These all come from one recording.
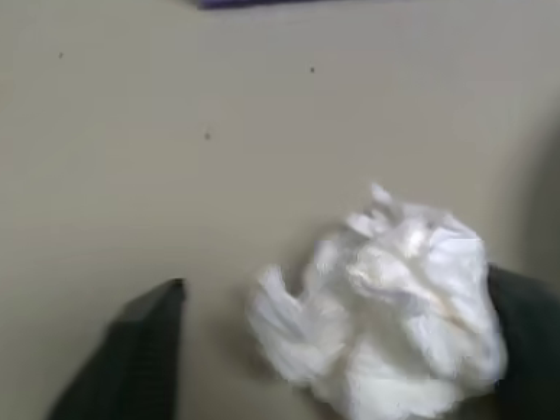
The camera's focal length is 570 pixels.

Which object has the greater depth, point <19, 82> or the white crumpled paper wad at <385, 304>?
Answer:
Point <19, 82>.
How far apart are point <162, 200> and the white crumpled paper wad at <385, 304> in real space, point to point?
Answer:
76mm.
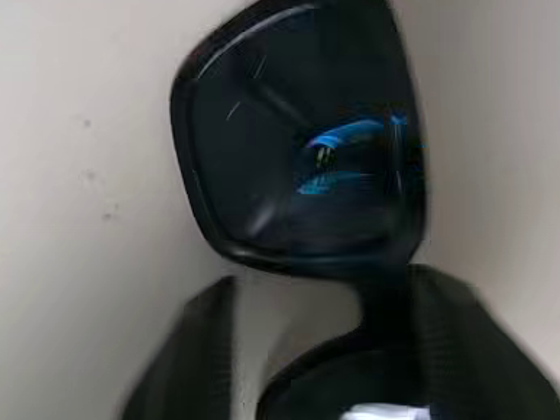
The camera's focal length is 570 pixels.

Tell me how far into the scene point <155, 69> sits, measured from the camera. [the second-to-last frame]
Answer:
190mm.
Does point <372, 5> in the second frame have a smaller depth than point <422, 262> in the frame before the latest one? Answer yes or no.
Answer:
No.
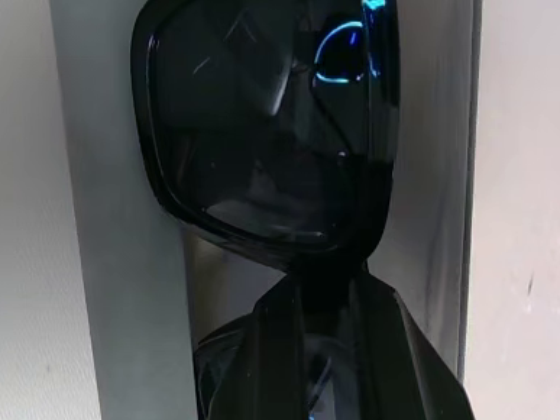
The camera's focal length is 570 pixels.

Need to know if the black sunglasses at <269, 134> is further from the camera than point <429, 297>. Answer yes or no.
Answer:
No.
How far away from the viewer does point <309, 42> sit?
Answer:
115mm.
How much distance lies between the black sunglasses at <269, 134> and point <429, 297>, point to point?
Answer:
85mm.
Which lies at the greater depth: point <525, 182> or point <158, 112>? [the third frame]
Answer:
Point <525, 182>.
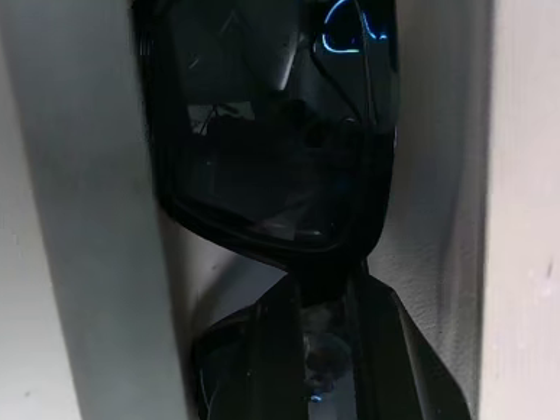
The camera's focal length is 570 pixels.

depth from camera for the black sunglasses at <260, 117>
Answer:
115mm.
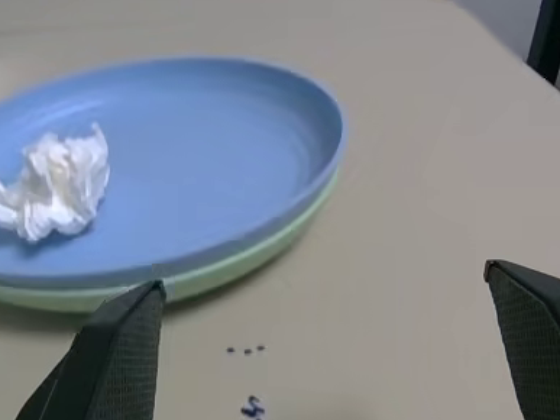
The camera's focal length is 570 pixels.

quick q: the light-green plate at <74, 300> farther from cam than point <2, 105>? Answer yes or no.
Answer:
No.
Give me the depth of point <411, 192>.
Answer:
319mm.
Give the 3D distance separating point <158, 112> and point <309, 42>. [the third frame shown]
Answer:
33mm.
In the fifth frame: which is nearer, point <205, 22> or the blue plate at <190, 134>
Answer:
The blue plate at <190, 134>.
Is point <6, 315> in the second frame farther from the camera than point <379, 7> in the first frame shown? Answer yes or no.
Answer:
No.
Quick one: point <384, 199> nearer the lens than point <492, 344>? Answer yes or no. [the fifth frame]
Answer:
No.
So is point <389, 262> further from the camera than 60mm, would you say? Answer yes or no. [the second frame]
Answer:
Yes.
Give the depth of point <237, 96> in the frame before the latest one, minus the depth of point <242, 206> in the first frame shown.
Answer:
-36mm.
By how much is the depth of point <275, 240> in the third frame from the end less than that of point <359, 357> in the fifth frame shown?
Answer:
107mm.
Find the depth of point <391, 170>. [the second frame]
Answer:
131mm.
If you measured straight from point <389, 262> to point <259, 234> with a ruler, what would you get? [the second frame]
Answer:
32mm.
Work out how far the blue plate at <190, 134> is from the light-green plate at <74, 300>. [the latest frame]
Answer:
152mm.
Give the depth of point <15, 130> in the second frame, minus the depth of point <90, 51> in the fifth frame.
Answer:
-326mm.
